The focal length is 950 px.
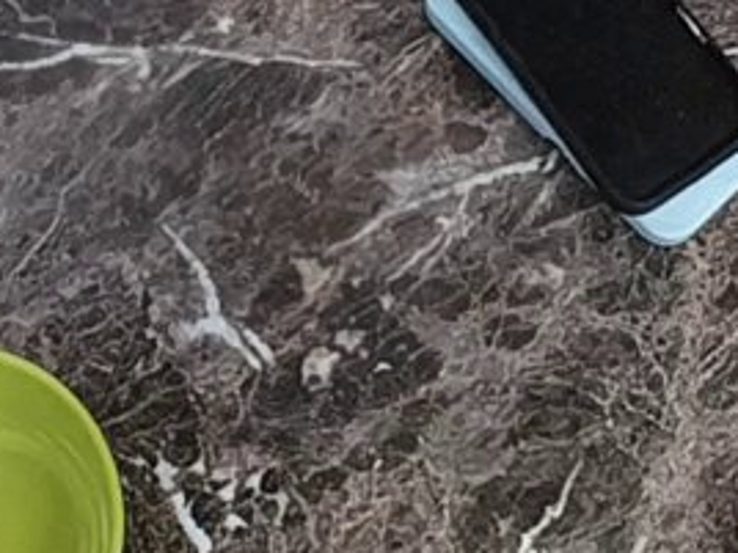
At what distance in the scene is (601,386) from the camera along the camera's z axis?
0.34 m

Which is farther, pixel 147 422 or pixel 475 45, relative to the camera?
pixel 475 45

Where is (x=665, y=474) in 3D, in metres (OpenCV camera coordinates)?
(0.105, 0.072, 0.322)

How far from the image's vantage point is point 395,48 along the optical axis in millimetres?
395

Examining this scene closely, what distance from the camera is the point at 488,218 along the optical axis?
36.2 cm

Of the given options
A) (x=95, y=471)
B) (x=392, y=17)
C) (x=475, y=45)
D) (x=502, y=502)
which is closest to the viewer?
(x=95, y=471)

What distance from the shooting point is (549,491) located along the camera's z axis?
1.054 ft

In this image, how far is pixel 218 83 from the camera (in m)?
0.39

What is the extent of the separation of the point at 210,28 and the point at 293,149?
0.07 meters

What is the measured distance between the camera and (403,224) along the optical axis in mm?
362

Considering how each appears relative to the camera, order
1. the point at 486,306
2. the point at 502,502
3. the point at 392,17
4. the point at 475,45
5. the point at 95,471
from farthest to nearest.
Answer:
the point at 392,17 → the point at 475,45 → the point at 486,306 → the point at 502,502 → the point at 95,471

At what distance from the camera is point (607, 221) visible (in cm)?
36.2

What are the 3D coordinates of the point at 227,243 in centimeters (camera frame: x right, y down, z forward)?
(-5.4, -1.2, 35.8)

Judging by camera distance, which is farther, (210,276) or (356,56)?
(356,56)

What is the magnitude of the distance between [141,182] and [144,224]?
0.73 inches

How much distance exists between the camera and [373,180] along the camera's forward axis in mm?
369

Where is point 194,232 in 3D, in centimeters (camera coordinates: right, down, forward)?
(-6.7, -1.6, 36.0)

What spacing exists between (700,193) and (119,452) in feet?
0.77

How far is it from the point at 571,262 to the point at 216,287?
13.4 centimetres

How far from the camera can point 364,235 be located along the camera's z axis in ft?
1.18

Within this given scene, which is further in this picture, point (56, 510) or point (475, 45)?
point (475, 45)

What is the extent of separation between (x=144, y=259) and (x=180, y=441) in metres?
0.07

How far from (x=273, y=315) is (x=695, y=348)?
6.19 inches
